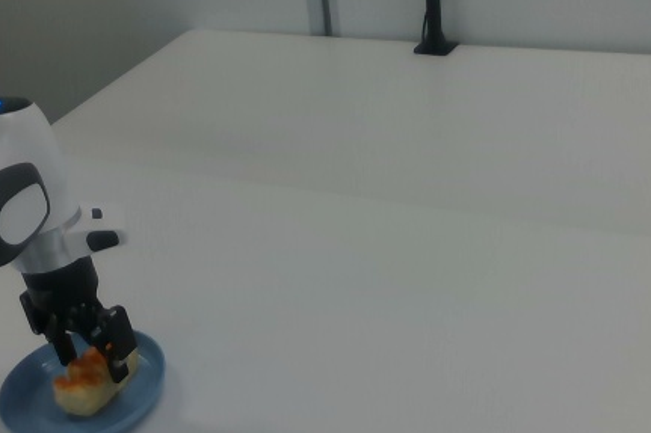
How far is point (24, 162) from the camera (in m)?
0.89
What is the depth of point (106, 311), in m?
1.01
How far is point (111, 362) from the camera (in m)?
1.04
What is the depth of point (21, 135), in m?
0.89
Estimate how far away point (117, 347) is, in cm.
101.2
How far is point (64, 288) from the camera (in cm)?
98.1
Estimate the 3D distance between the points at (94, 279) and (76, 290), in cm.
3.0
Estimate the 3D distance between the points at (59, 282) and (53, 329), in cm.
10.1
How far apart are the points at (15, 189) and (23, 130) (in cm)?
6.7
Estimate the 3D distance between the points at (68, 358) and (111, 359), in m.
0.10
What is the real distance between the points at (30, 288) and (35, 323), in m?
0.10
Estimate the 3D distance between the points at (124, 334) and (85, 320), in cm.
4.6
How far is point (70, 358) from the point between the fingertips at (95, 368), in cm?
4.0
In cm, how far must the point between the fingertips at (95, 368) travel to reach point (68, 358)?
4.1
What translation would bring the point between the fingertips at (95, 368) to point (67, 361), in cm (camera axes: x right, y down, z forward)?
-3.8, -0.7, 1.4
